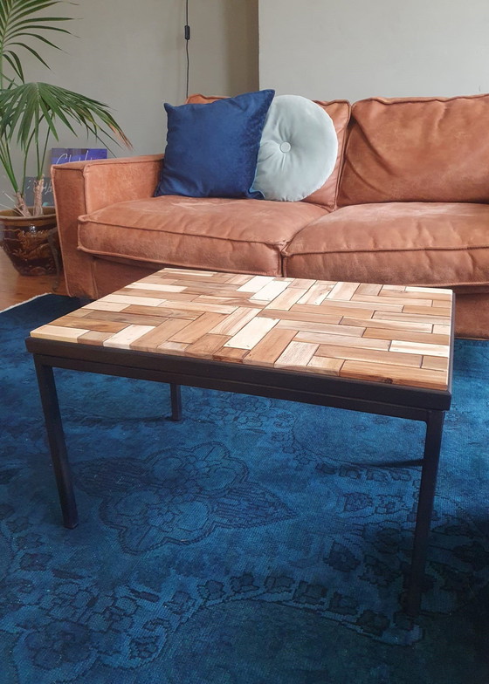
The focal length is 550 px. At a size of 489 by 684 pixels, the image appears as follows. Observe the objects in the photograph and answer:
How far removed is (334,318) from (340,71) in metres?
1.91

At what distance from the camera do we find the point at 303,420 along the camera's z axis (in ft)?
4.82

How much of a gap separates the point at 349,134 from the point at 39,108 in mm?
1268

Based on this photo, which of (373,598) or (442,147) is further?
(442,147)

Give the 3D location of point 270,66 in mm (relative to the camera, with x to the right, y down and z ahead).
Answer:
(121, -1290, 2598)

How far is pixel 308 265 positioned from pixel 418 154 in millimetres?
771

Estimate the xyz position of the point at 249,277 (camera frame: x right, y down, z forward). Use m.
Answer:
(0.01, -0.15, 1.32)

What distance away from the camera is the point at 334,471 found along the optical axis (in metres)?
1.25

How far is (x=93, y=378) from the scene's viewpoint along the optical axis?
5.69 feet

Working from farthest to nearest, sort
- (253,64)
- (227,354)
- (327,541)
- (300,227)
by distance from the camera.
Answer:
(253,64) → (300,227) → (327,541) → (227,354)

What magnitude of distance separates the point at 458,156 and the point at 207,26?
1724 mm

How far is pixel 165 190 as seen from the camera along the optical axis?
226 centimetres

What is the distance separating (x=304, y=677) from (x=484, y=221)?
4.28 feet

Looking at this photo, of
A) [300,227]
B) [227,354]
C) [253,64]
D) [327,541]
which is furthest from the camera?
[253,64]

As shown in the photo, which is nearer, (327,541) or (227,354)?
(227,354)

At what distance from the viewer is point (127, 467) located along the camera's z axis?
50.3 inches

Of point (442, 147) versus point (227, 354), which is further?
point (442, 147)

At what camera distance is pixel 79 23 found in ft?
11.0

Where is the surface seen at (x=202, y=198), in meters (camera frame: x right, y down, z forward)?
(-0.17, -0.57, 2.21)

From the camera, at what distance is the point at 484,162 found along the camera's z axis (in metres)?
1.97

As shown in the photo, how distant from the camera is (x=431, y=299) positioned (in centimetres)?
111

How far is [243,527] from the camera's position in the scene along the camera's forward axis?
1078 millimetres

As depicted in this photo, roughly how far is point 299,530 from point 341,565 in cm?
11
